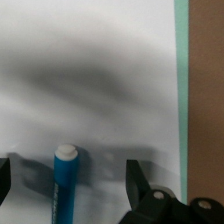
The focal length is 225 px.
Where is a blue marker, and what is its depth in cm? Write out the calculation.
Pixel: (65, 183)
Edge pixels: (54, 184), (75, 184)
Size in the image = 75 − 54 = 21 px
True size ≈ 1.4 cm
Distance = focal length × true size / size in the image = 225 × 1.4 / 21 = 15.0 cm
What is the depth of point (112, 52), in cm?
14.6
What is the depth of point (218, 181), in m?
0.163
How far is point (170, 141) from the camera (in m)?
0.157
